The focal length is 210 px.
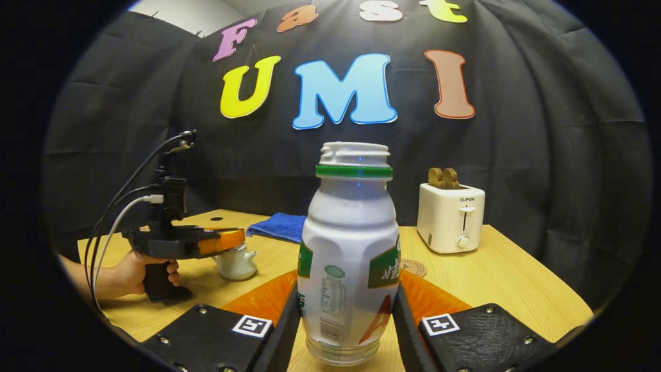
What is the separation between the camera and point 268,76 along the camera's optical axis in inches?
26.83

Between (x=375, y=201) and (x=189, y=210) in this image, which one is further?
(x=189, y=210)

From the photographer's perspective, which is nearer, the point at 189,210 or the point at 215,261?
the point at 215,261

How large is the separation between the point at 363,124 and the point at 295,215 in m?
0.42

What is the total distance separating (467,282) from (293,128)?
0.69 metres

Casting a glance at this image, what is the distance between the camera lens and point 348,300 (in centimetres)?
8.5

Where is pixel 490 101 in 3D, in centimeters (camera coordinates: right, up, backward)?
(56.5, 34.1, -50.0)

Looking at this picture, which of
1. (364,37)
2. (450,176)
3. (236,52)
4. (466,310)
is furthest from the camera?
(236,52)

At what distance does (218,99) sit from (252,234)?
706 mm

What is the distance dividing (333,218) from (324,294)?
0.150 feet

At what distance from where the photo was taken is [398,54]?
1.795 ft

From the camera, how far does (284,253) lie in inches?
18.19

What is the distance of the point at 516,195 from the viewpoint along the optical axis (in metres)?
0.49

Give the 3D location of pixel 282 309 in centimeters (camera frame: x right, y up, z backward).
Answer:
(-2.6, -7.3, -8.6)

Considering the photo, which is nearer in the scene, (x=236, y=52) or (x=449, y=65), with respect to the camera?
(x=449, y=65)

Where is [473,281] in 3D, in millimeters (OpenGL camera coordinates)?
(254, -202, -264)

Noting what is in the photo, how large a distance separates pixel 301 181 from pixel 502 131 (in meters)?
0.75

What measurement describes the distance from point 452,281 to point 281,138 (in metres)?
0.69

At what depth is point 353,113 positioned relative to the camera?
23.82 inches

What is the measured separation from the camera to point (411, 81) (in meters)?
0.55

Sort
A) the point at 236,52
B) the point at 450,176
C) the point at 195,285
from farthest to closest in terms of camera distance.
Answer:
1. the point at 236,52
2. the point at 450,176
3. the point at 195,285

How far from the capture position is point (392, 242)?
0.09m

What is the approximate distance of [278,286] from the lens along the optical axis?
11.1cm
